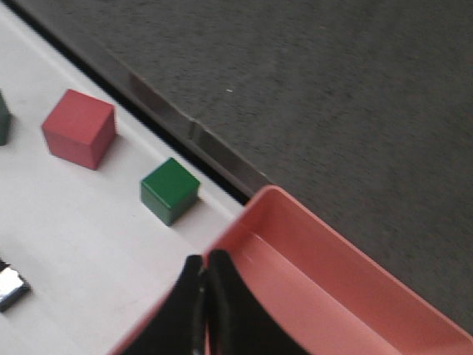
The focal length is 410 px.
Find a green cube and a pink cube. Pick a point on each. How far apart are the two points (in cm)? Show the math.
Green cube: pixel (169, 190), depth ≈ 44.5 cm
Pink cube: pixel (78, 128), depth ≈ 45.6 cm
Gap in the image plane ≈ 12.3 cm
Depth gap = 45.6 - 44.5 = 1.1 cm
Distance = √(gap in the image plane² + depth gap²) = √(12.3² + 1.1²) = 12.3 cm
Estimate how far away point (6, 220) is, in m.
0.457
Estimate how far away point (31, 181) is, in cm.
48.3
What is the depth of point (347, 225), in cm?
40.5
